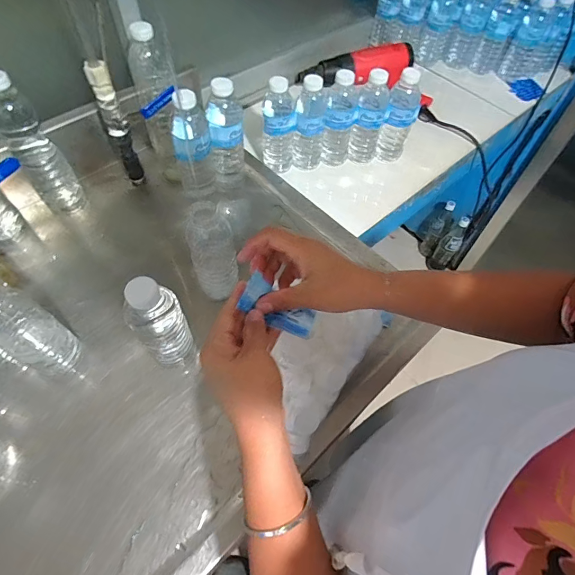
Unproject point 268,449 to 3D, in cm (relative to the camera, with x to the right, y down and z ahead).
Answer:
(-1.4, 12.1, 28.5)

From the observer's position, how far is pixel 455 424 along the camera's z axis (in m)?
0.279

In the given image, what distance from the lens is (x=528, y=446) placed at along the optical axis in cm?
19.4

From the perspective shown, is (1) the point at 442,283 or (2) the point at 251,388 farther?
(1) the point at 442,283

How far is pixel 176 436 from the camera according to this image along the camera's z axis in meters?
0.480

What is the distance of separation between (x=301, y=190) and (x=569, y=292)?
527 millimetres

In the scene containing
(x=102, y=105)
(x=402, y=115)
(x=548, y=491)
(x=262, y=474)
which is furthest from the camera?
(x=402, y=115)

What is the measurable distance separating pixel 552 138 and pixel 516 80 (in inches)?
13.51

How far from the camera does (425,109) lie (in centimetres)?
85.0

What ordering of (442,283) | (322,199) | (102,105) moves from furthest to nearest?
(322,199) → (102,105) → (442,283)

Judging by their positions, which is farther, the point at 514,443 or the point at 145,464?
the point at 145,464

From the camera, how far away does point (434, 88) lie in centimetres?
93.6

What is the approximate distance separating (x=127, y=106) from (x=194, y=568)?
0.659 meters

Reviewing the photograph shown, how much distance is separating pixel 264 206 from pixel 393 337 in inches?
12.24

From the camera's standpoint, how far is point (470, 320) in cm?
39.7

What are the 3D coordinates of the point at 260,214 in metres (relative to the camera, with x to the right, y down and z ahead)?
(-0.046, -0.123, 0.650)

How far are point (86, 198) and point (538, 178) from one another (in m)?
1.428

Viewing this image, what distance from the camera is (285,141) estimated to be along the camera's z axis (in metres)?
0.741

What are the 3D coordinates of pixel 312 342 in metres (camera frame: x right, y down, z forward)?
(0.029, 0.064, 0.444)

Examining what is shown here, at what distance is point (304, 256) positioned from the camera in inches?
14.25

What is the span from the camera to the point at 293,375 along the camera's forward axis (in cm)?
41.7

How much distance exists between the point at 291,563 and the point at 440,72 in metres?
1.086

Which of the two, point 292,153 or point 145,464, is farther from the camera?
point 292,153
